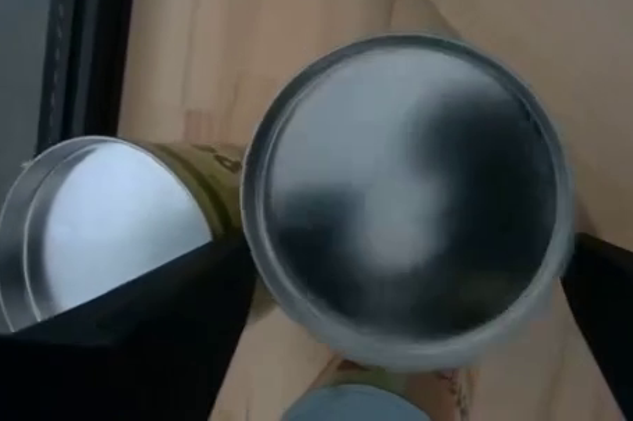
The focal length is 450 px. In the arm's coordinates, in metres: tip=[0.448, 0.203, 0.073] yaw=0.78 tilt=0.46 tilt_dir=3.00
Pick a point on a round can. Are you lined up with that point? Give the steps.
Round can: at (408, 199)
Going straight down, the gripper lands at: (419, 254)
Error right in the picture ≈ 0.001 m
Error up in the picture ≈ 0.014 m
Picture right, in the arm's axes = (cos(yaw), sin(yaw)) = (cos(0.78), sin(0.78)) = (0.711, 0.703)
Picture up, in the arm's axes = (-sin(yaw), cos(yaw)) = (-0.703, 0.711)
Move = error right · picture right + error up · picture up = 0.001 · (0.711, 0.703) + 0.014 · (-0.703, 0.711) = (-0.009, 0.011) m
Goal = tip + move = (0.448, 0.203) + (-0.009, 0.011) = (0.439, 0.214) m
Length of the move = √((-0.009)² + 0.011²) = 0.014 m
Lined up (within 0.02 m)? 0.014 < 0.02, so yes
